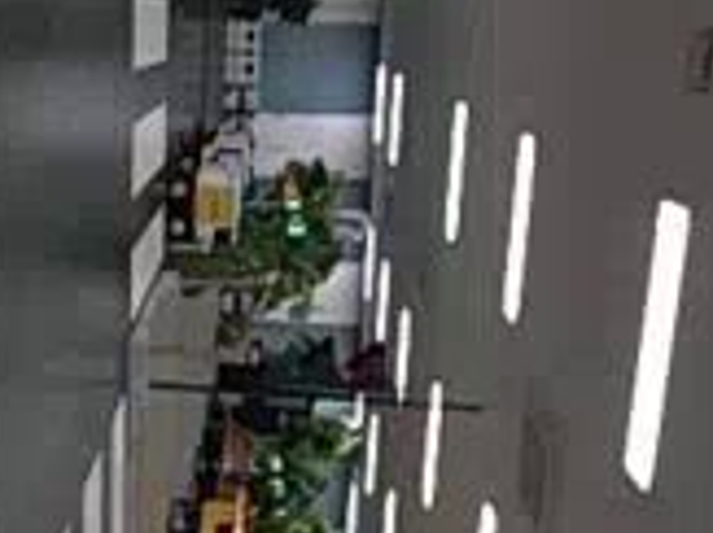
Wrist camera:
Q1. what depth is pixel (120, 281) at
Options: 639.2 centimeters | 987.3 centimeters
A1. 639.2 centimeters

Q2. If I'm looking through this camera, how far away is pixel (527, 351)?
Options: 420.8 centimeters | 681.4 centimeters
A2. 681.4 centimeters

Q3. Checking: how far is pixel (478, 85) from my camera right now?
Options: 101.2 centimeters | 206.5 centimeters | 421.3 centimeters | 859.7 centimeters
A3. 859.7 centimeters

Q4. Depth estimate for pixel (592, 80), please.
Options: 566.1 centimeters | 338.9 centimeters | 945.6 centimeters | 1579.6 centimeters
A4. 566.1 centimeters

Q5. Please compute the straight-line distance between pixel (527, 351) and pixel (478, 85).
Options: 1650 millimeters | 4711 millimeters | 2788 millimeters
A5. 2788 millimeters

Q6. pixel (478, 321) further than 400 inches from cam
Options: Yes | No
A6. No

